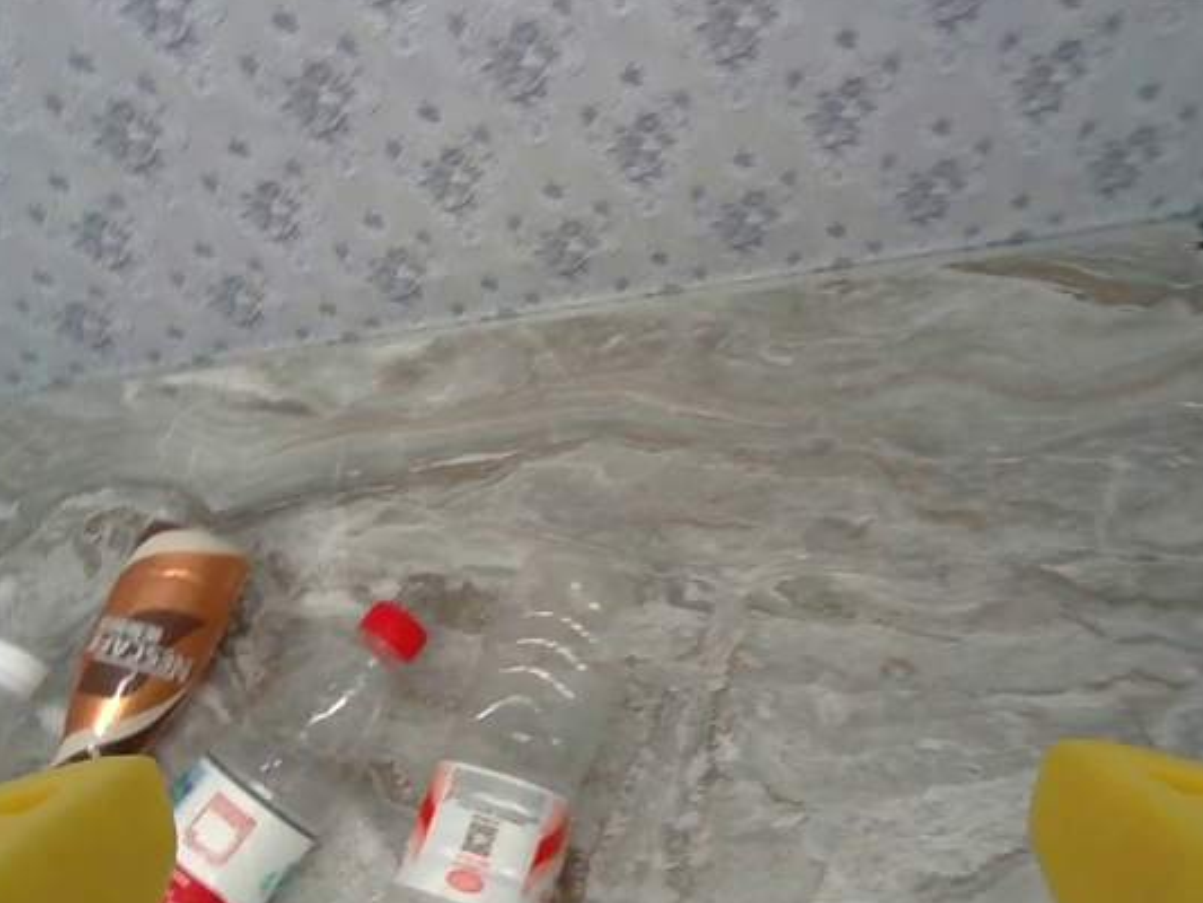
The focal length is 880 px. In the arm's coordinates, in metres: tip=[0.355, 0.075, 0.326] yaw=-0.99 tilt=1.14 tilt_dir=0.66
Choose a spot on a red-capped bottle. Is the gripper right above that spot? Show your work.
Red-capped bottle: pixel (296, 784)
Spot straight below the gripper: below the picture
Error right in the picture ≈ -0.204 m
Error up in the picture ≈ 0.119 m
Picture right, in the arm's axes = (cos(yaw), sin(yaw)) = (cos(-0.99), sin(-0.99)) = (0.549, -0.836)
Picture up, in the arm's axes = (-sin(yaw), cos(yaw)) = (0.836, 0.549)
Move = error right × picture right + error up × picture up = -0.204 × (0.549, -0.836) + 0.119 × (0.836, 0.549) = (-0.013, 0.236) m
New position = tip + move = (0.355, 0.075) + (-0.013, 0.236) = (0.342, 0.311) m
Length of the move = √((-0.013)² + 0.236²) = 0.236 m
Lined up (within 0.02 m)? 0.236 ≥ 0.02, so no
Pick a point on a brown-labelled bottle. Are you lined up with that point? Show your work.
Brown-labelled bottle: pixel (150, 649)
Spot straight below the gripper: below the picture
Error right in the picture ≈ -0.266 m
Error up in the picture ≈ 0.171 m
Picture right, in the arm's axes = (cos(yaw), sin(yaw)) = (cos(-0.99), sin(-0.99)) = (0.549, -0.836)
Picture up, in the arm's axes = (-sin(yaw), cos(yaw)) = (0.836, 0.549)
Move = error right × picture right + error up × picture up = -0.266 × (0.549, -0.836) + 0.171 × (0.836, 0.549) = (-0.003, 0.316) m
New position = tip + move = (0.355, 0.075) + (-0.003, 0.316) = (0.352, 0.391) m
Length of the move = √((-0.003)² + 0.316²) = 0.316 m
Lined up (within 0.02 m)? 0.316 ≥ 0.02, so no
